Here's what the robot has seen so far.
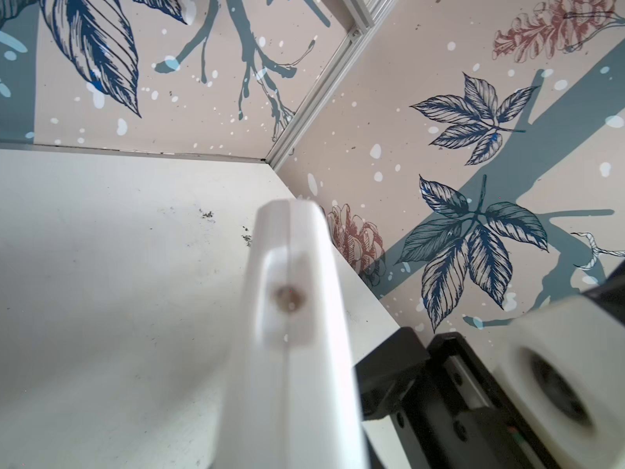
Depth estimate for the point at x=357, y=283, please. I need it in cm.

68.5 cm

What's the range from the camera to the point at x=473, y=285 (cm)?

65.4 cm

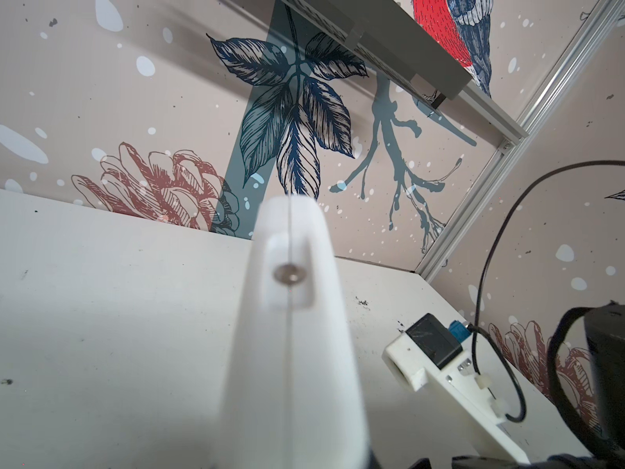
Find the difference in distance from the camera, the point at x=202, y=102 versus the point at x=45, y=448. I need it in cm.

24.3 cm

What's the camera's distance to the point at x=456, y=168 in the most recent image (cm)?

70.7 cm

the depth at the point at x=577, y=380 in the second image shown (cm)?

56.4 cm

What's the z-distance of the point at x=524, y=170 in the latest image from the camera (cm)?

69.1 cm

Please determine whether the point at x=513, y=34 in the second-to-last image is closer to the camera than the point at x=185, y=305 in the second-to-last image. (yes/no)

no

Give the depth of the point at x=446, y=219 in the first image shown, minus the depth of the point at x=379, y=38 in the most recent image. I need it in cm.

34.6 cm

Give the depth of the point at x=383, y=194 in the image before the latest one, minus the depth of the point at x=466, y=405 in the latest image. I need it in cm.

53.8 cm

